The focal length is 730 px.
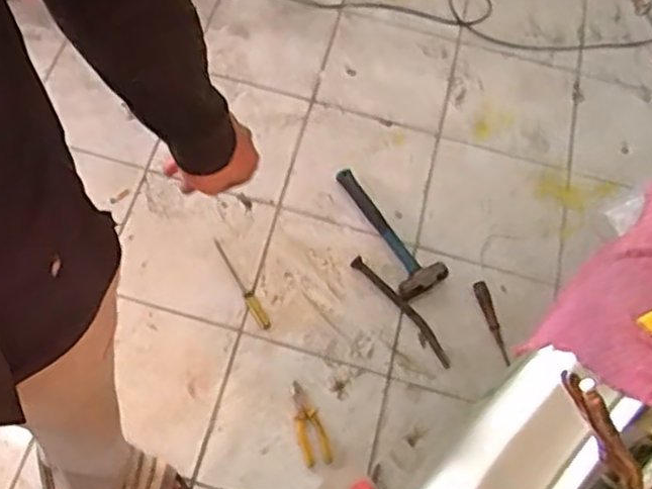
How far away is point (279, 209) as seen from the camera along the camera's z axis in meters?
1.613

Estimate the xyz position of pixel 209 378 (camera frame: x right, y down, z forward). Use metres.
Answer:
(-0.234, 0.267, 1.414)

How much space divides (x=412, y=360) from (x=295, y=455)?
320 mm

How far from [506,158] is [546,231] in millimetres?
206

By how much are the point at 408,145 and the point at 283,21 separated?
0.433 metres

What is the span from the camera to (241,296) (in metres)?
1.490

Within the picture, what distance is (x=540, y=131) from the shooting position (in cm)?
184.6

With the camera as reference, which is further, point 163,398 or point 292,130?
point 292,130

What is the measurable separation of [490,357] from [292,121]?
0.689m

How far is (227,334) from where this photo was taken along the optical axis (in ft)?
4.758

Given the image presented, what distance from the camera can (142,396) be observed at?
1.384m

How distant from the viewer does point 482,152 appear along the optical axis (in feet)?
6.072

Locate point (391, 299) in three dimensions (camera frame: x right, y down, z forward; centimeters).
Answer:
(13.1, 11.8, 155.7)

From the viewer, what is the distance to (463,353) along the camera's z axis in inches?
60.43

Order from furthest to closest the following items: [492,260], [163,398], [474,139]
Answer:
[474,139], [492,260], [163,398]

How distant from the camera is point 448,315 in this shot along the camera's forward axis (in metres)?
1.571

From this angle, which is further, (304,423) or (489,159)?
(489,159)

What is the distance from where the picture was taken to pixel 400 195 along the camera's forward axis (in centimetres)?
166.7

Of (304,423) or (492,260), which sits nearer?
(304,423)

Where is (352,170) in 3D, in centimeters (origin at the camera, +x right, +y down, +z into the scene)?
(5.2, -16.7, 168.2)

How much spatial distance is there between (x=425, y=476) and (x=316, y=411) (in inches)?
9.05

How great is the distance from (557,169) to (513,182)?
10.3 centimetres

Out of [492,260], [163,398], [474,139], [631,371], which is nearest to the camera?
[631,371]
